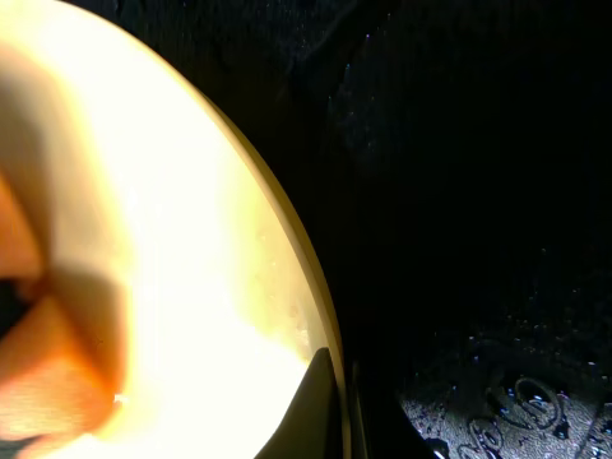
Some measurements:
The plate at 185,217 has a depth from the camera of 0.115 m.
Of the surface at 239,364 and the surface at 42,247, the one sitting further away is the surface at 42,247.
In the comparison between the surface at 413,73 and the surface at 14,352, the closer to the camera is the surface at 413,73.
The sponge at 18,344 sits 0.129 m from the camera.
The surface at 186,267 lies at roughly 0.119 m from the camera.
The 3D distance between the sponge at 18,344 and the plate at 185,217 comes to 0.067 m.
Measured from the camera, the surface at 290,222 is 0.101 m away.
